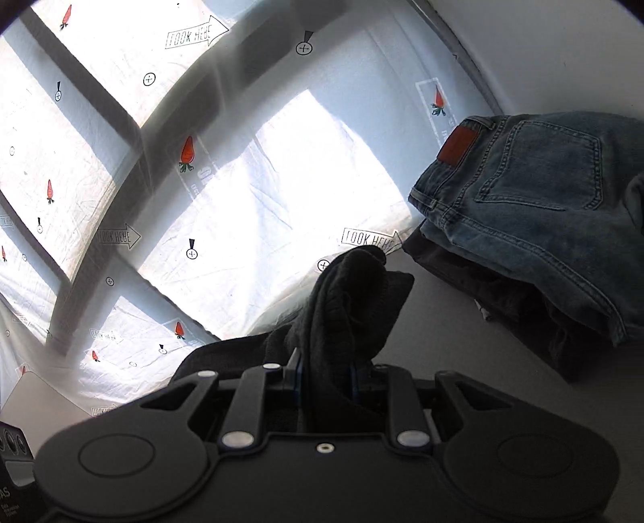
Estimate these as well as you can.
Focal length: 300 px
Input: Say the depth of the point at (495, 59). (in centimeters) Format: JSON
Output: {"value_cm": 33.8}
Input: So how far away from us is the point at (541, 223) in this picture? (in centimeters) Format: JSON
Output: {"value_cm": 23.3}
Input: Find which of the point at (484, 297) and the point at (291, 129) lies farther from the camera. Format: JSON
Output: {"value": "point at (291, 129)"}
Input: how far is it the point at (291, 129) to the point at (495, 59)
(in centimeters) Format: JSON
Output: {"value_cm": 39.8}
